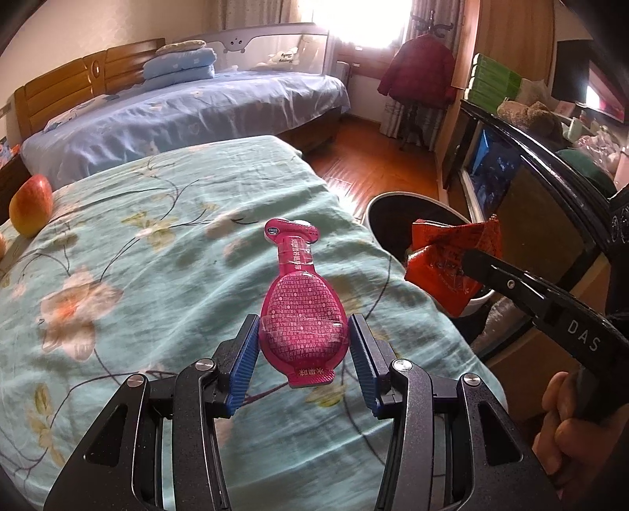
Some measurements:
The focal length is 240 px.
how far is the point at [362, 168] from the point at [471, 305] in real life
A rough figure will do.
Approximately 1417 mm.
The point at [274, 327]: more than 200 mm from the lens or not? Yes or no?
No.
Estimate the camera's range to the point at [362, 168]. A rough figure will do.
Approximately 1457 mm.
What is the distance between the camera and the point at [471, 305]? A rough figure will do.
Approximately 205 mm.
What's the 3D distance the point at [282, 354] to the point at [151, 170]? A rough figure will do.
Approximately 345 mm.
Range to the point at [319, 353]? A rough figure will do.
Approximately 100 mm.
